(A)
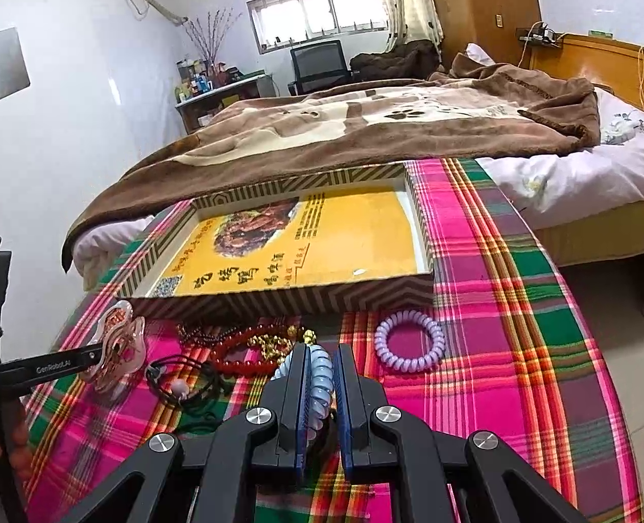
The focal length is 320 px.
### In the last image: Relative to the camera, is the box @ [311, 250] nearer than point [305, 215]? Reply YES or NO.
YES.

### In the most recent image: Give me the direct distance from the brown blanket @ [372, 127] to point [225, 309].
Approximately 0.735 m.

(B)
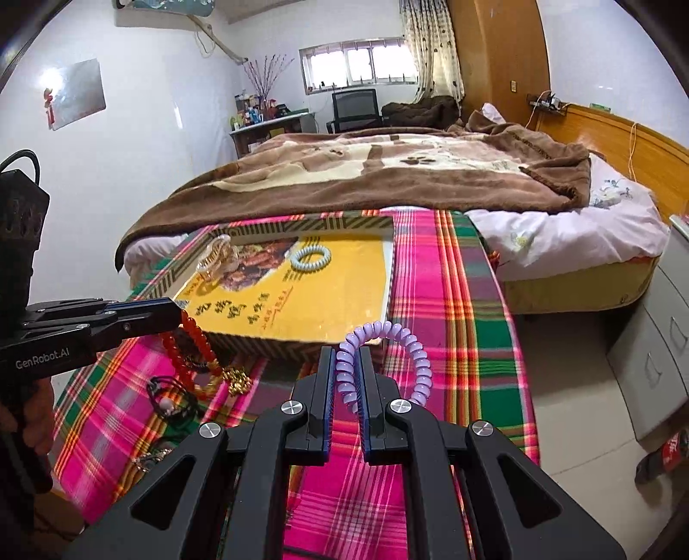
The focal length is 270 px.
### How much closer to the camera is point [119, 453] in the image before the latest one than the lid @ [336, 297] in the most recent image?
0.121 m.

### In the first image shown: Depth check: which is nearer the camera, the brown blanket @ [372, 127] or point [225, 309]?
Point [225, 309].

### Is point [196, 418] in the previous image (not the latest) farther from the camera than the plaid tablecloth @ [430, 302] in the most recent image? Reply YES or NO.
NO.

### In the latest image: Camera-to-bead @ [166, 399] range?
Approximately 0.200 m.

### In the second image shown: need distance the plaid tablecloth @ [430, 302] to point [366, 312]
Approximately 0.070 m.

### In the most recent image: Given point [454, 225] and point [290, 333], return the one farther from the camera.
Point [454, 225].

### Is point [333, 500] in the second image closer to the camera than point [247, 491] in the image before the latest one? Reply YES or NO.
NO.

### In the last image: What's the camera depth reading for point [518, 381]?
Approximately 0.182 m.

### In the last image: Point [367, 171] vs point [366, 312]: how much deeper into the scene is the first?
Approximately 0.552 m.

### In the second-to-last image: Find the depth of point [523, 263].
Approximately 0.252 m.

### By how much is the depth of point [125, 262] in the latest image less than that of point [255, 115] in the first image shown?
0.512 m.

